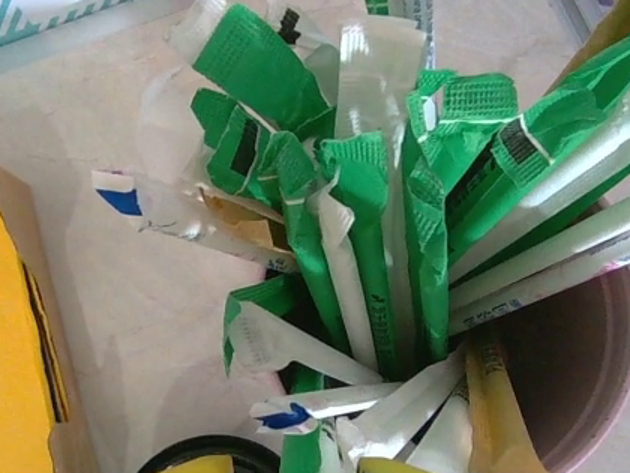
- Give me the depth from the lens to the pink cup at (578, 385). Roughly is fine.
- 169 mm
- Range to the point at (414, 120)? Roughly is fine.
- 103 mm
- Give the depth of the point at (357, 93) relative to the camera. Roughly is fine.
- 104 mm
